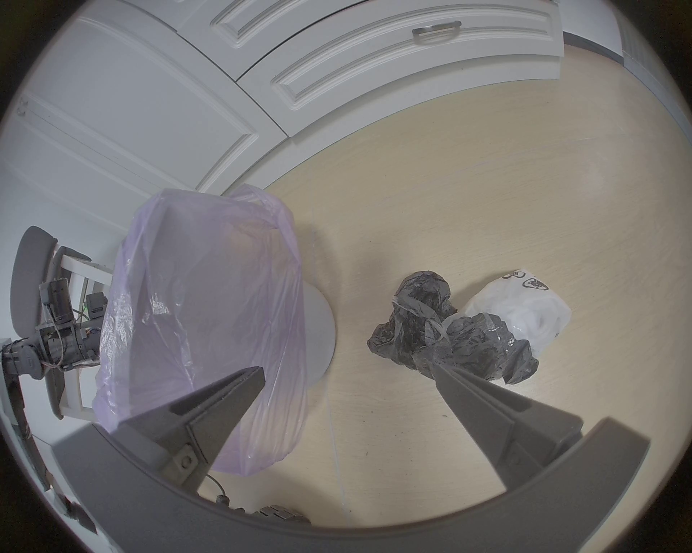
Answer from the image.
I want to know how far point (346, 152) is from the camera. [inches] Roughly is fine. Answer in a sentence.

I'd estimate 15 inches.

Distance from point (346, 152) to point (306, 199) in inches? Roughly is fine. Tell me briefly.

approx 6 inches

I want the one farther from the camera, point (320, 379) or point (510, 262). Answer in a sentence.

It's point (320, 379).

Tell me which of point (314, 382) and point (306, 199) is more distant from the lens. Answer in a sentence.

It would be point (306, 199).

point (382, 214) further from lens than point (459, 392)

yes

Point (320, 379) from point (382, 214), distance in inches? Roughly is fine. Answer in a sentence.

It's about 11 inches.

what is distance between point (459, 392) and point (510, 262)
[inches] Roughly is fine. Tell me briefly.

8 inches

